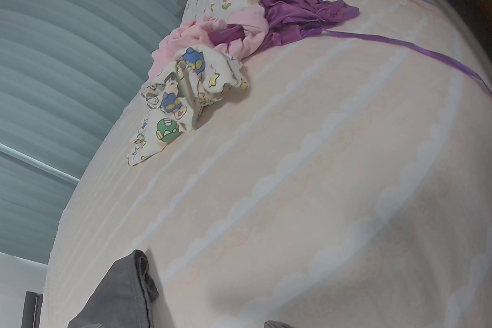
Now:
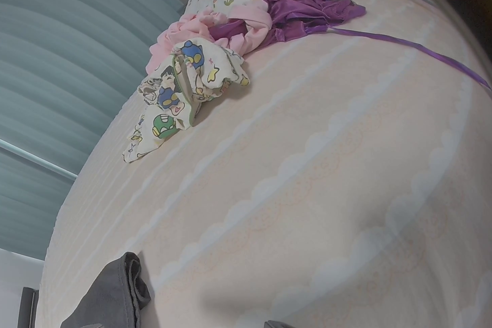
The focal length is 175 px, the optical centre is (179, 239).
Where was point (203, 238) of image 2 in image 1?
[207, 234]
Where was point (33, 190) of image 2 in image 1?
[36, 194]
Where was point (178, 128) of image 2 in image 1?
[181, 132]
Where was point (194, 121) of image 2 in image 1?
[196, 124]
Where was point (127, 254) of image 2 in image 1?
[136, 251]
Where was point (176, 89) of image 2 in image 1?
[179, 94]
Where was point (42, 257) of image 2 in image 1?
[46, 261]
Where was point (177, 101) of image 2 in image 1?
[180, 105]
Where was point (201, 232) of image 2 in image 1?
[205, 229]
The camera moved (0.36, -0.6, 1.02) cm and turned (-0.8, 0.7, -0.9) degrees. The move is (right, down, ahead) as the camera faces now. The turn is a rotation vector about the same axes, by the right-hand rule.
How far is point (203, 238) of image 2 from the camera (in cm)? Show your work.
Match in image 1: (207, 234)
Lens distortion: small
With the camera's turn undone = (207, 234) rotated by (0.8, -0.7, 0.9) degrees = (205, 232)
Shift in y = 232 - 238 = -6 px, too small to triangulate
Depth by eye: about 15.4 cm
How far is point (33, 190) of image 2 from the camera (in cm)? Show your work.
Match in image 1: (36, 194)
Lens distortion: too large to triangulate
Depth by eye: about 141.3 cm
